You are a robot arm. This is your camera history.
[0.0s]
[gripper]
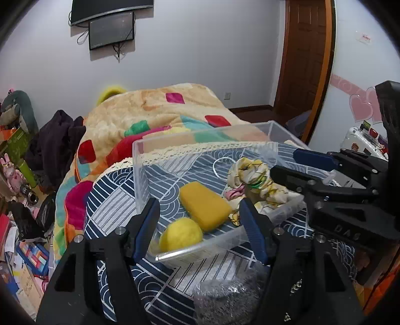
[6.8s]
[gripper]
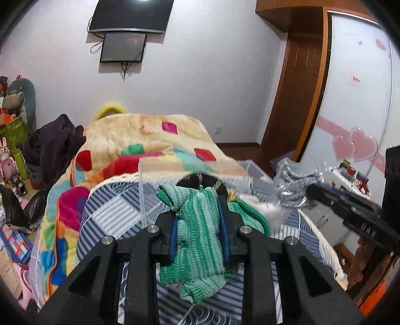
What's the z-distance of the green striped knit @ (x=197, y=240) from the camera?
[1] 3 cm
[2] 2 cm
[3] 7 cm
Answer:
[3] 7 cm
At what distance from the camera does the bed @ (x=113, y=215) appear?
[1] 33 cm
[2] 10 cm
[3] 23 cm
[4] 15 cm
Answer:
[3] 23 cm
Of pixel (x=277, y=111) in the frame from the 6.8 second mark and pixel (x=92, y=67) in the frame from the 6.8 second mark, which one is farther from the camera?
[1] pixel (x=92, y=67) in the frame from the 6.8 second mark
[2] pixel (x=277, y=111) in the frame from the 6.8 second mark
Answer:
[2] pixel (x=277, y=111) in the frame from the 6.8 second mark
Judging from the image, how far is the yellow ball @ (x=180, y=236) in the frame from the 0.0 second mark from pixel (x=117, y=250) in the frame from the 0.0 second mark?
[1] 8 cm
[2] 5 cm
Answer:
[1] 8 cm
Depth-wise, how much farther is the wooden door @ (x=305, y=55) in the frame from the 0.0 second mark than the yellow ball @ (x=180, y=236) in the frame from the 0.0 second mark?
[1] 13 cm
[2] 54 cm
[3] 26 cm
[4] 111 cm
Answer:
[4] 111 cm
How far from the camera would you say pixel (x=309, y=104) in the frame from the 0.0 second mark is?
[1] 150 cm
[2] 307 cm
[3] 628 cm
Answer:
[1] 150 cm
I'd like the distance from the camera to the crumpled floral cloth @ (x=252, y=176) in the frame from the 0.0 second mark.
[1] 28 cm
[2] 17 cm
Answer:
[2] 17 cm
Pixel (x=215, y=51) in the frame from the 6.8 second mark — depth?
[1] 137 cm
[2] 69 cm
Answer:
[1] 137 cm
